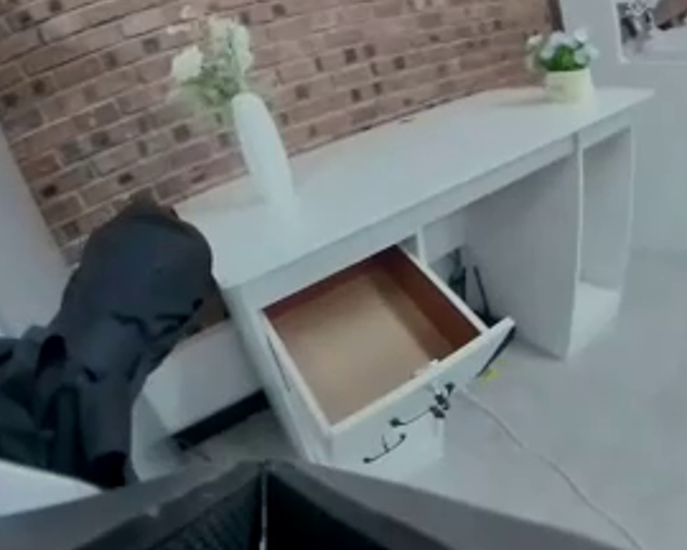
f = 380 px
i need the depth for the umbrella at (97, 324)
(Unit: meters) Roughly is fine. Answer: 0.16 meters.
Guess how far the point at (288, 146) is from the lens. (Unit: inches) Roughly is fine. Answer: 41 inches.
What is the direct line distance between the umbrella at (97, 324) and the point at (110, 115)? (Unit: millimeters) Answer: 866 millimeters.
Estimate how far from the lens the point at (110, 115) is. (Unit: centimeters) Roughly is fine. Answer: 78 centimeters.
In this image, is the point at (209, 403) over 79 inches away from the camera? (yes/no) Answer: No.
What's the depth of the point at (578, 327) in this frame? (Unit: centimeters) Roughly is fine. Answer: 120 centimeters.
